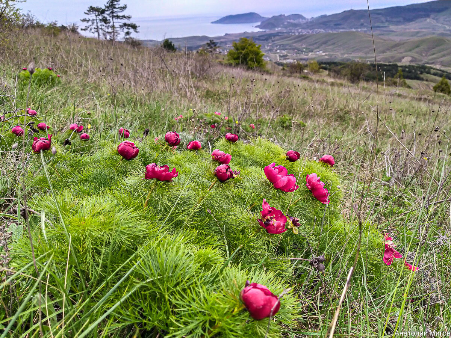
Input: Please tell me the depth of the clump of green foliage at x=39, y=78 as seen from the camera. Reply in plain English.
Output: The distance between the lens and the clump of green foliage at x=39, y=78 is 3.59 meters.
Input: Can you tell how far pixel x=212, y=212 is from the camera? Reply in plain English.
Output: In this image, the depth of pixel x=212, y=212 is roughly 2.08 meters.
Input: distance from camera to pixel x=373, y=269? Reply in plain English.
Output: Pixel x=373, y=269 lies at roughly 2.23 meters from the camera.
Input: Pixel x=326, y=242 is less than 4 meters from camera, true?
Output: Yes.
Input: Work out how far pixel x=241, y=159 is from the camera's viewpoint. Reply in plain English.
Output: The image puts pixel x=241, y=159 at a depth of 2.52 meters.
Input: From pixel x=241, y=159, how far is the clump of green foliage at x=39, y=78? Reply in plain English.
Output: The direct distance between pixel x=241, y=159 and the clump of green foliage at x=39, y=78 works out to 2.85 meters.
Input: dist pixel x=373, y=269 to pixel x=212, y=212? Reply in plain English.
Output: The estimated distance from pixel x=212, y=212 to pixel x=373, y=269 is 1.31 meters.
